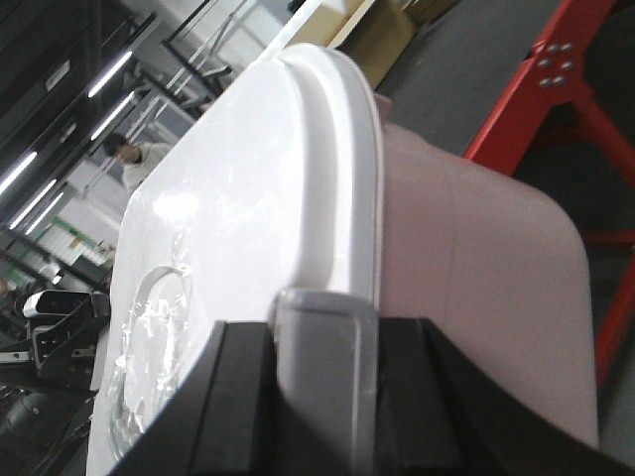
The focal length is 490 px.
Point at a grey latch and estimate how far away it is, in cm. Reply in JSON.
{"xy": [325, 327], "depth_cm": 10.0}
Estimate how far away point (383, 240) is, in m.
0.129
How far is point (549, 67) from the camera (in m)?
0.957
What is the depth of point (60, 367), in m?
0.422
